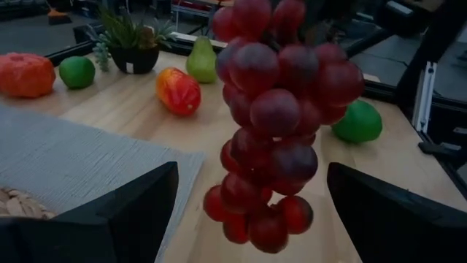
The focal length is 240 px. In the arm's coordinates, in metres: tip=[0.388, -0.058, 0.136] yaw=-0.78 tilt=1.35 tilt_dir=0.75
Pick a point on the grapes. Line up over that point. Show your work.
Grapes: pixel (277, 116)
Spot straight below the gripper: (256, 174)
Error right in the picture: about 0.000 m
Error up in the picture: about -0.003 m
Picture right, in the arm's axes = (cos(yaw), sin(yaw)) = (cos(-0.78), sin(-0.78)) = (0.711, -0.703)
Picture up, in the arm's axes = (-sin(yaw), cos(yaw)) = (0.703, 0.711)
Move = error right * picture right + error up * picture up = 0.000 * (0.711, -0.703) + (-0.003) * (0.703, 0.711) = (-0.002, -0.002) m
Target = tip + move = (0.388, -0.058) + (-0.002, -0.002) = (0.386, -0.060) m
Length of the move = sqrt((-0.002)^2 + (-0.002)^2) = 0.003 m
Already lined up (within 0.02 m)? 0.003 < 0.02, so yes
